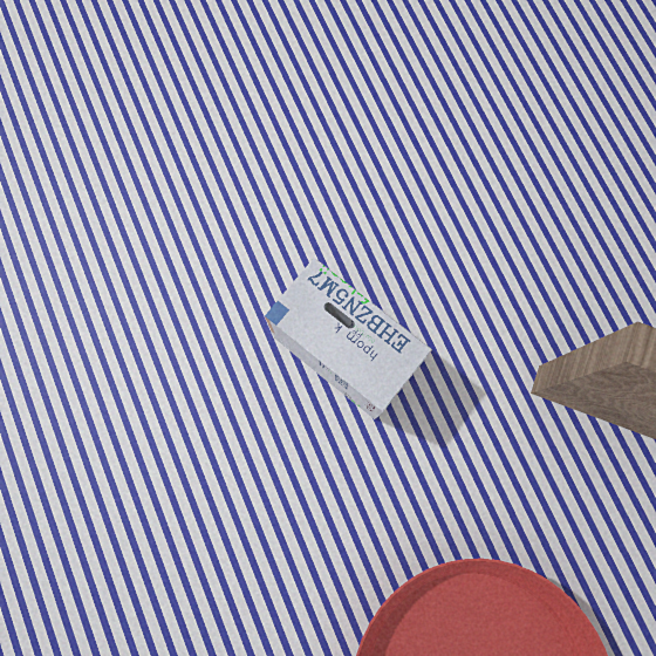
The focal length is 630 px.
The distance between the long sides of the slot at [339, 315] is 0.4cm.
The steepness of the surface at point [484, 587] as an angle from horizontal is 0°.
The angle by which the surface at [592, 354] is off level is 90°.
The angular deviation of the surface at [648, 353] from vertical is 90°.
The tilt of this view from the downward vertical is 12°.
